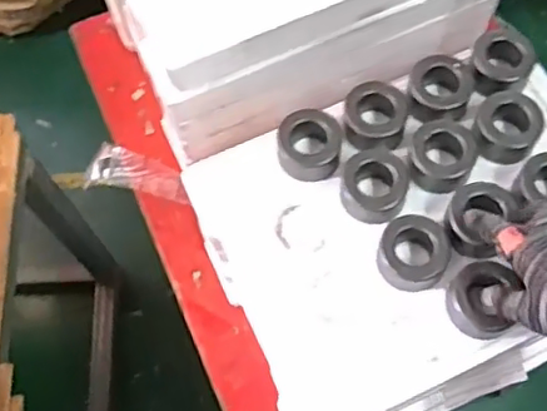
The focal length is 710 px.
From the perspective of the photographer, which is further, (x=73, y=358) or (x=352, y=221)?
(x=73, y=358)

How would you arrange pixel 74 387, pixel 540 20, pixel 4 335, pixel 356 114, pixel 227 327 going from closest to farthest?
pixel 356 114, pixel 227 327, pixel 4 335, pixel 74 387, pixel 540 20

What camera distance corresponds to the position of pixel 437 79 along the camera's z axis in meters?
0.701

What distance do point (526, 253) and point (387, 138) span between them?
20.0 centimetres

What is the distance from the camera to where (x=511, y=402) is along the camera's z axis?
1425 millimetres

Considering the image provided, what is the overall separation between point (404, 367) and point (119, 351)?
91.2 centimetres

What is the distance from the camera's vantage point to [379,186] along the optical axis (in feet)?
2.226

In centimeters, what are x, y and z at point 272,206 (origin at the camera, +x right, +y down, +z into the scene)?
(-0.1, 0.1, 68.0)

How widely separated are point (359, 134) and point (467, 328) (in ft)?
0.672

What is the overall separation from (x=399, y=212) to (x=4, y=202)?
501 mm

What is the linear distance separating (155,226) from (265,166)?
0.198 metres

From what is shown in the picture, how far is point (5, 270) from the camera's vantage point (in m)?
0.867

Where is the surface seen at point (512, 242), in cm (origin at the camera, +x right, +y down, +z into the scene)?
(18.7, 2.9, 55.6)

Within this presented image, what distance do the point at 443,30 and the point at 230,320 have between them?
0.392m

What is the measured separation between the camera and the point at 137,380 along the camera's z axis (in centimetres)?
140.7

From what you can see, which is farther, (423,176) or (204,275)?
(204,275)

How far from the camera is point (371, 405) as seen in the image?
0.630 meters

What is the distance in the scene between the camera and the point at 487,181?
676 mm

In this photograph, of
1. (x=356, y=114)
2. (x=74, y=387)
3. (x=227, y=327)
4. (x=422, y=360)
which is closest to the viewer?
(x=422, y=360)

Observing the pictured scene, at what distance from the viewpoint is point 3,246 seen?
0.873 m

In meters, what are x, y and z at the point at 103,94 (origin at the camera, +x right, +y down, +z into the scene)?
(-0.213, -0.138, 0.896)

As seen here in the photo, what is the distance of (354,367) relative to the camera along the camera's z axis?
633mm

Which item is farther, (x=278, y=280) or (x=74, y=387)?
(x=74, y=387)
